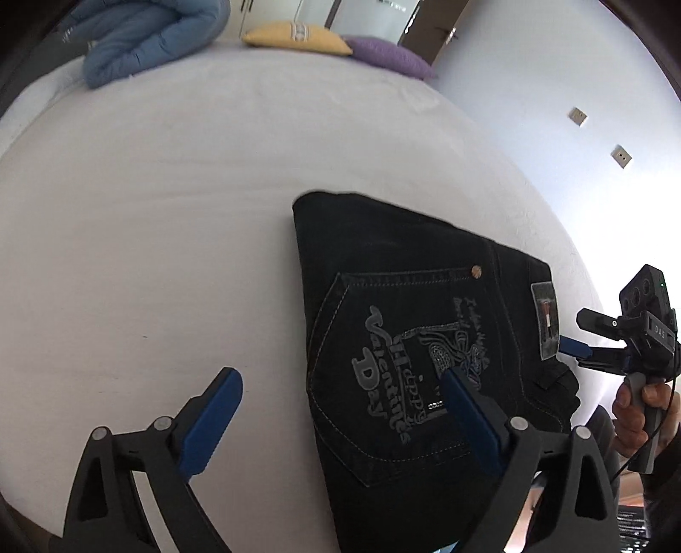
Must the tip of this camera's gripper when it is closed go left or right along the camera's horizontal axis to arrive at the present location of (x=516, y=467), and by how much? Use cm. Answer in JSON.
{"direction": "right", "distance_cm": 4.6}

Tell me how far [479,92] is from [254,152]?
1.93m

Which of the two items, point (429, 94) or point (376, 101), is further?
point (429, 94)

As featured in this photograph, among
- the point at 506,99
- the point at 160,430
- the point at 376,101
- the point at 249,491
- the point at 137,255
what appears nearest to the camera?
the point at 160,430

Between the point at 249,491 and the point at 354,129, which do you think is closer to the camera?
the point at 249,491

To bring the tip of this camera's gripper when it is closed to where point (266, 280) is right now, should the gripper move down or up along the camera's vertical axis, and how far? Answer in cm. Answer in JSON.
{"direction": "up", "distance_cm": 4.5}

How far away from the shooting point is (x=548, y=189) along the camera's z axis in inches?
40.75

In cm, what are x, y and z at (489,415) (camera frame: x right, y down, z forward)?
(5.0, 4.1, 7.2)

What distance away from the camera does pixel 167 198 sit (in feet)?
0.68

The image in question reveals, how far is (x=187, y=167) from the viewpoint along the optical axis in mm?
233

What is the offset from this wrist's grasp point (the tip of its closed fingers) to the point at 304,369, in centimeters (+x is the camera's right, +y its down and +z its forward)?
(-2.6, 1.8, 4.5)

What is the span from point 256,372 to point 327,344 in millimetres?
53

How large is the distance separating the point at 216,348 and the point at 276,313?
0.05 metres

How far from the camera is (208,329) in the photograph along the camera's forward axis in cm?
16.6

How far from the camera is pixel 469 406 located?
0.08 m

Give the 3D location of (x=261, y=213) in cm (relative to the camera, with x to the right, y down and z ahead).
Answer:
(-7.6, -7.5, 23.1)

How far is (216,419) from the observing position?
0.08 meters

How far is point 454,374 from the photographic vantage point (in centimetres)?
10.1

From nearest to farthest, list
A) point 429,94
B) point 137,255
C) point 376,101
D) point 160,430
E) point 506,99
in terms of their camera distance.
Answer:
point 160,430, point 137,255, point 376,101, point 429,94, point 506,99

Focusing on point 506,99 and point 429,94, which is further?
point 506,99

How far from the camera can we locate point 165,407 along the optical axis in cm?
13.0

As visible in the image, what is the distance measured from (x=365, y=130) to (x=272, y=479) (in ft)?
1.57

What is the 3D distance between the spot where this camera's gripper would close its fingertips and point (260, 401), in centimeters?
6.8

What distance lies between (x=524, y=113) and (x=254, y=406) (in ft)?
6.06

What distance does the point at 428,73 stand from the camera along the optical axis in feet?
2.60

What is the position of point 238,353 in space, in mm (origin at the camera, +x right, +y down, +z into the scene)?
(-70, 40, 166)

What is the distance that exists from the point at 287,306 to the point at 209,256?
0.08 m
